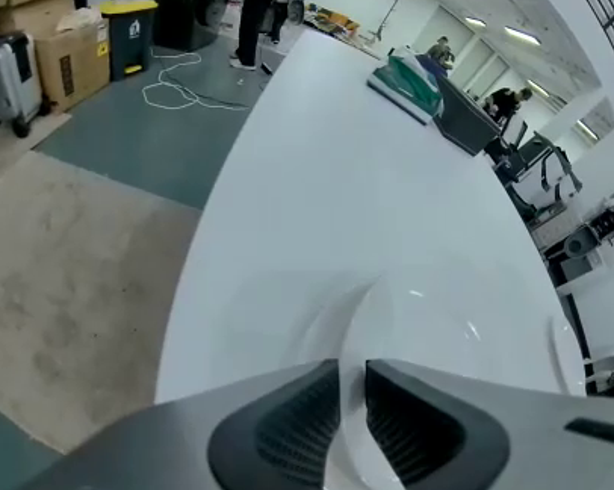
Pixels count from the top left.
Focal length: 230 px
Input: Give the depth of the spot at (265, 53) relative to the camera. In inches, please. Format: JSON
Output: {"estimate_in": 105.4}
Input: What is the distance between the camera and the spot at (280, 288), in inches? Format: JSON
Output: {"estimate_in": 5.5}
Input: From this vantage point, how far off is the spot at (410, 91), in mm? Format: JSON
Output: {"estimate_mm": 371}
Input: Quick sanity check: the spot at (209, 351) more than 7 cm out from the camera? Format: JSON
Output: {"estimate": true}
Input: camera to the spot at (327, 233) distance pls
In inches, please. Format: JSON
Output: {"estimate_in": 6.8}
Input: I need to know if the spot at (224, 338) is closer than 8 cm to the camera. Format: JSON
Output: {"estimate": false}
